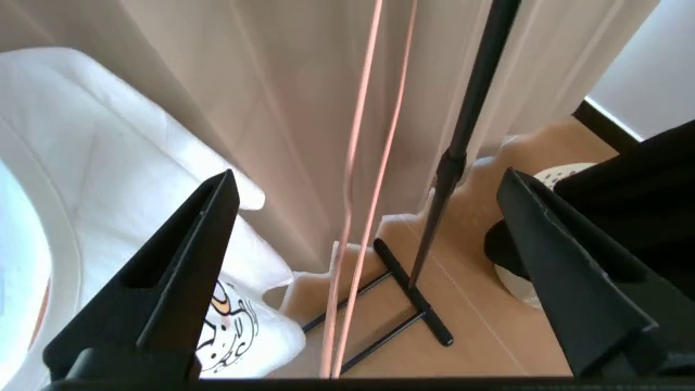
**Question:** Of point (x=409, y=111) and point (x=324, y=189), which lies nearer to the camera?
**Answer:** point (x=409, y=111)

**Question:** What depth would a depth sensor at the camera report for point (x=629, y=66), in inches?
**Answer:** 45.6

**Question:** So how far away from us is point (x=125, y=244) in this picture, in inches?
**Answer:** 12.7

**Question:** Estimate the camera's range to point (x=525, y=39). Report lengths in inches.
**Answer:** 28.1

